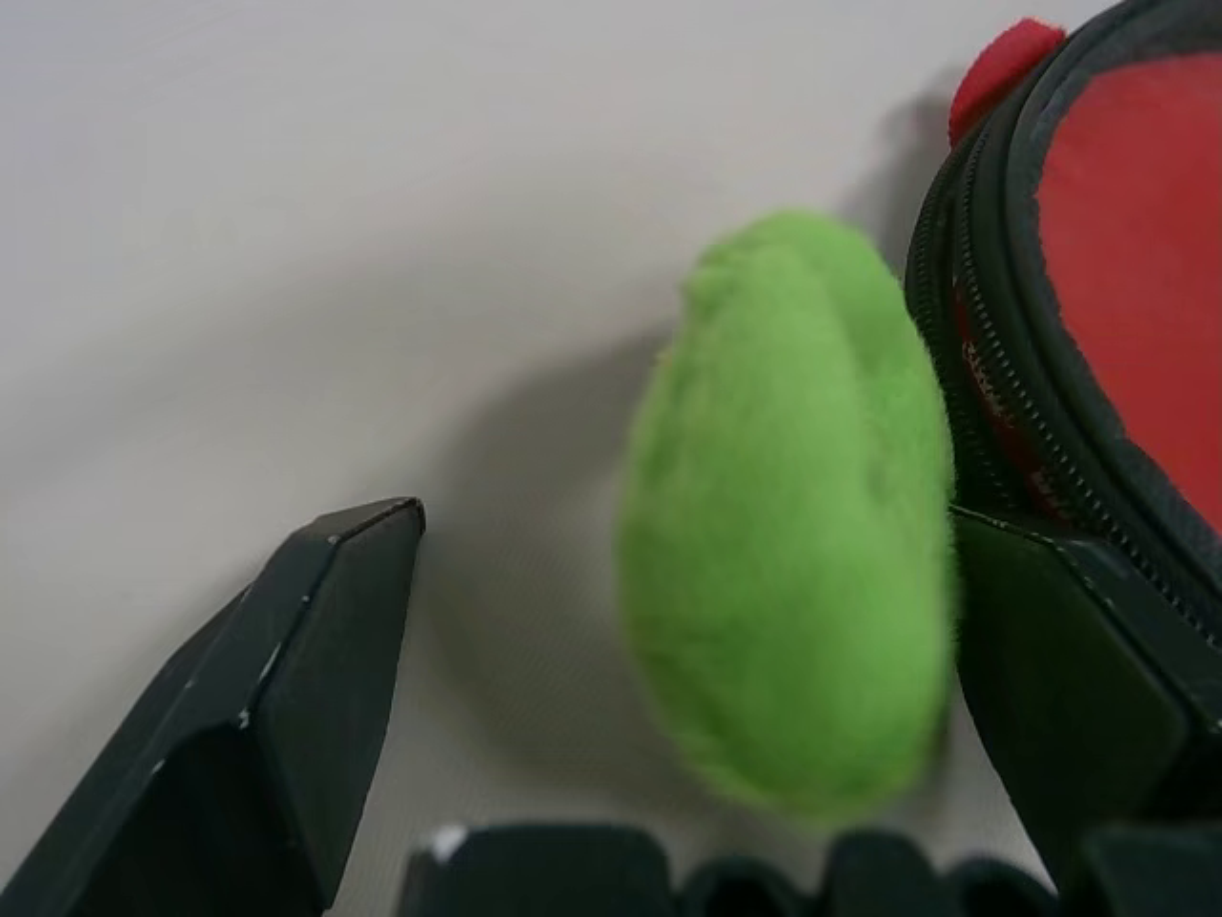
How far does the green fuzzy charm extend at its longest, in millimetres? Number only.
60
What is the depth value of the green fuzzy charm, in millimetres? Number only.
63
